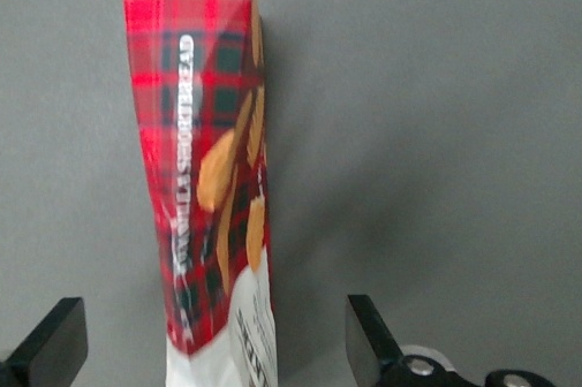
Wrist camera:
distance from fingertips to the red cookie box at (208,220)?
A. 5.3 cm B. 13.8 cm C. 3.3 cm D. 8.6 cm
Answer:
C
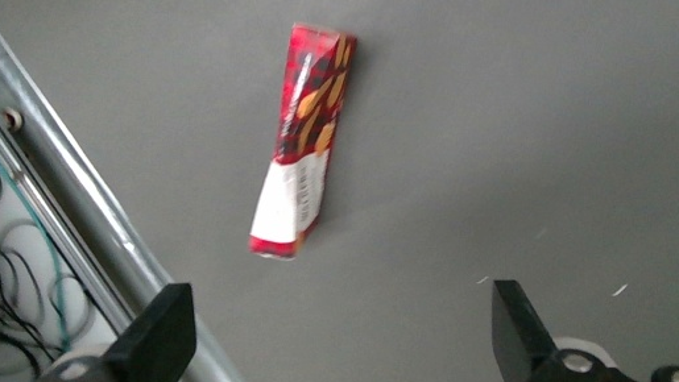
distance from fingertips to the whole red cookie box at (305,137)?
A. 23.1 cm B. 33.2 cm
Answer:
B
